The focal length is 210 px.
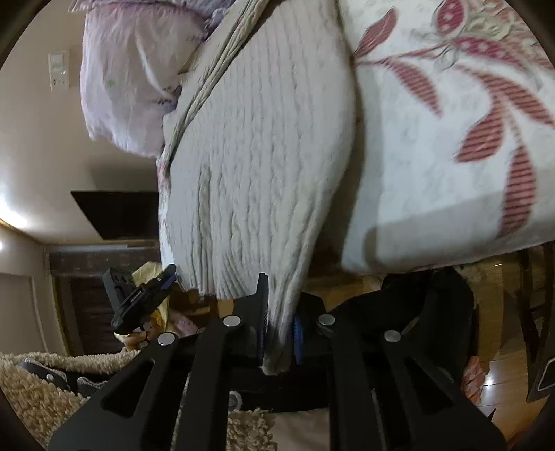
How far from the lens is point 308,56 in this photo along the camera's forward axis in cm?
9.4

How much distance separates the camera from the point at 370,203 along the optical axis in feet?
0.282

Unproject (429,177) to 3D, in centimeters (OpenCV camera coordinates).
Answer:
(5.6, -1.9, 6.3)

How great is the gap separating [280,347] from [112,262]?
336.2 centimetres

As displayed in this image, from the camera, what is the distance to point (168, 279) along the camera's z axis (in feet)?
1.190

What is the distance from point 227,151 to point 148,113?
0.465 meters

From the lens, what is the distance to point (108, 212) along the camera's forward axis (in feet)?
3.321

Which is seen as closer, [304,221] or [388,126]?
[388,126]

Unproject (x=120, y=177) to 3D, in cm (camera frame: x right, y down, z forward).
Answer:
(-82.8, -26.9, 88.6)

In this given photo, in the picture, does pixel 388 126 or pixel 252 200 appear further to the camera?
pixel 252 200

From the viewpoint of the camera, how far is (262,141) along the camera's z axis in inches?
5.31

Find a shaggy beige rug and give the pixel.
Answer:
(34, 405)

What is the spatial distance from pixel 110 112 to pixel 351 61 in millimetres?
616

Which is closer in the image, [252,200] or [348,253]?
[348,253]

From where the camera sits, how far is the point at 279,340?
0.297 ft

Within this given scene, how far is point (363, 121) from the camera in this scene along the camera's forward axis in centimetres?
8.5

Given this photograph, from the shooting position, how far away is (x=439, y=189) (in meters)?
0.060
